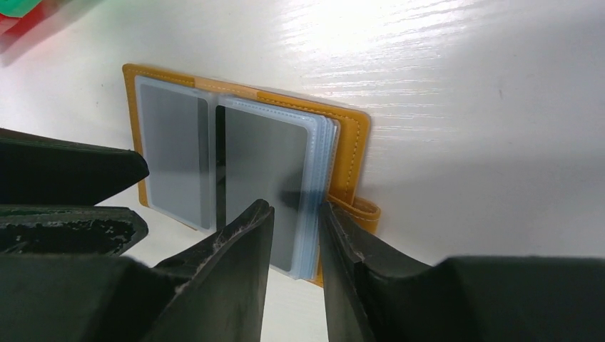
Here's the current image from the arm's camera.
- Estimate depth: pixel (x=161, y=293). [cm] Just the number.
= 4.0
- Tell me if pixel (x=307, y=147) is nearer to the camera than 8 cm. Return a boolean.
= false
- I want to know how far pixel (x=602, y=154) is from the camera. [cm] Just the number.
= 10.6
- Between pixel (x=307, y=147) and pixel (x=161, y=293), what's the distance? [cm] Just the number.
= 11.4
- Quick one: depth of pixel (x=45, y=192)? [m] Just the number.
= 0.156
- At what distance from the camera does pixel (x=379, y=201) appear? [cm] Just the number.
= 15.1
